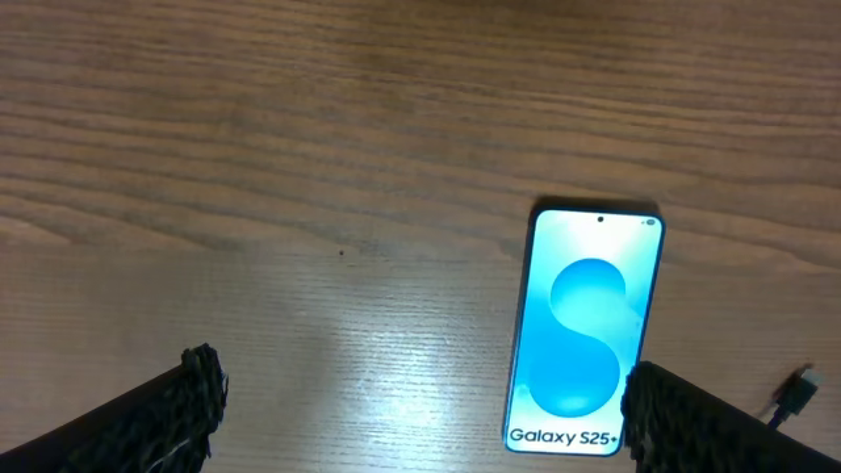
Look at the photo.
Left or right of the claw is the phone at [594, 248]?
right

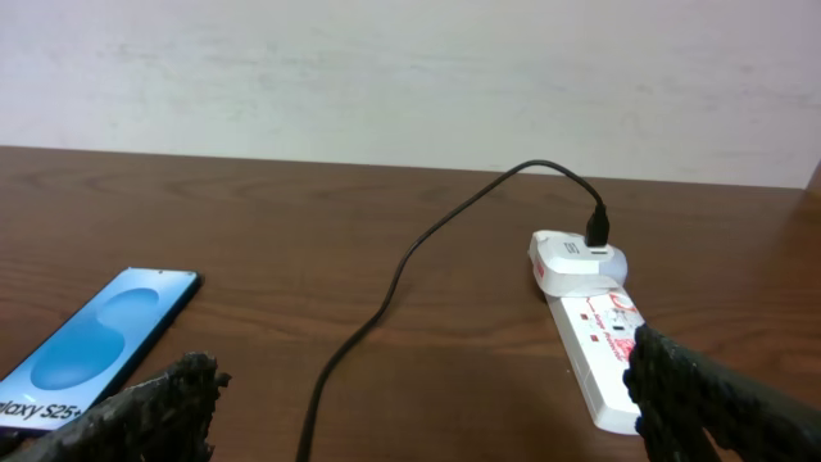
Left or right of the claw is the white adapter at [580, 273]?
right

